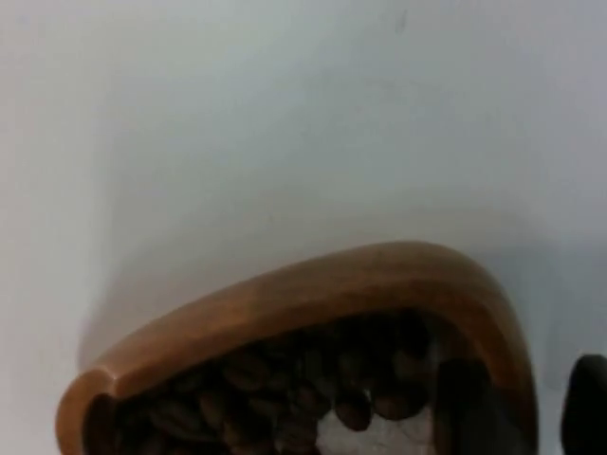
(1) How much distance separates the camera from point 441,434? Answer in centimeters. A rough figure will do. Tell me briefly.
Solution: The range from the camera to point 441,434 is 11 cm.
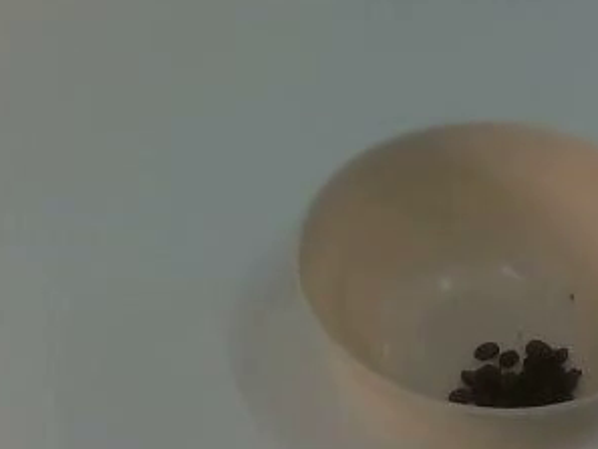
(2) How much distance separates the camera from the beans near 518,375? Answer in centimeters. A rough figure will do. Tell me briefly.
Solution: The range from the camera to the beans near 518,375 is 48 cm.
